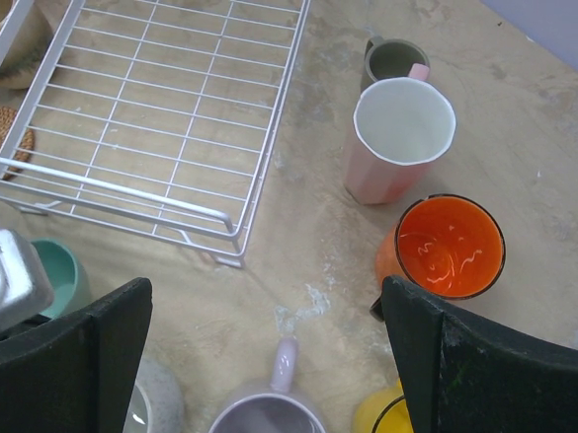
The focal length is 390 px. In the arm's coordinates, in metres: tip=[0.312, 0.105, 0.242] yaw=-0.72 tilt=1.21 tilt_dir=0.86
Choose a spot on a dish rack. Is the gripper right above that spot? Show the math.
Dish rack: pixel (153, 104)
Spot straight below the gripper: (274, 333)
Offset right in the image ≈ -0.139 m
Offset up in the image ≈ 0.261 m
Image right, in the arm's axes = (cos(yaw), sin(yaw)) = (cos(-0.72), sin(-0.72)) = (0.752, -0.659)
Image up, in the arm's axes = (-sin(yaw), cos(yaw)) = (0.659, 0.752)
Move = offset right × image right + offset up × image up = -0.139 × (0.752, -0.659) + 0.261 × (0.659, 0.752) = (0.067, 0.288) m
Goal = tip + move = (0.312, 0.105) + (0.067, 0.288) = (0.379, 0.393) m
Length of the move = √(0.067² + 0.288²) = 0.296 m
Lined up (within 0.02 m)? 0.296 ≥ 0.02, so no
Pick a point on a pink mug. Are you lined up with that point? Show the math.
Pink mug: pixel (403, 130)
Spot straight below the gripper: (274, 333)
Offset right in the image ≈ 0.121 m
Offset up in the image ≈ 0.176 m
Image right, in the arm's axes = (cos(yaw), sin(yaw)) = (cos(-0.72), sin(-0.72)) = (0.752, -0.659)
Image up, in the arm's axes = (-sin(yaw), cos(yaw)) = (0.659, 0.752)
Move = offset right × image right + offset up × image up = 0.121 × (0.752, -0.659) + 0.176 × (0.659, 0.752) = (0.207, 0.053) m
Goal = tip + move = (0.312, 0.105) + (0.207, 0.053) = (0.519, 0.158) m
Length of the move = √(0.207² + 0.053²) = 0.214 m
Lined up (within 0.02 m)? 0.214 ≥ 0.02, so no
